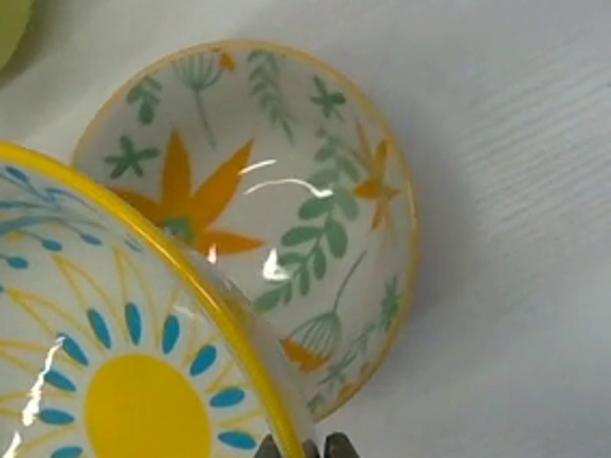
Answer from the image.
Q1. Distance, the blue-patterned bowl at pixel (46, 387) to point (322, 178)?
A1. approximately 13.7 cm

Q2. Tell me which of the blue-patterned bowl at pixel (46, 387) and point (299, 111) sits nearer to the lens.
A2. the blue-patterned bowl at pixel (46, 387)

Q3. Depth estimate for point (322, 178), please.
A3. approximately 29.2 cm

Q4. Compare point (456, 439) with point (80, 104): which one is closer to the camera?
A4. point (456, 439)

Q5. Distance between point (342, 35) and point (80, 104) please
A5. approximately 10.9 cm

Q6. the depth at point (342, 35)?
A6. approximately 30.5 cm

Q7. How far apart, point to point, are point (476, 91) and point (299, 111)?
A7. approximately 6.0 cm

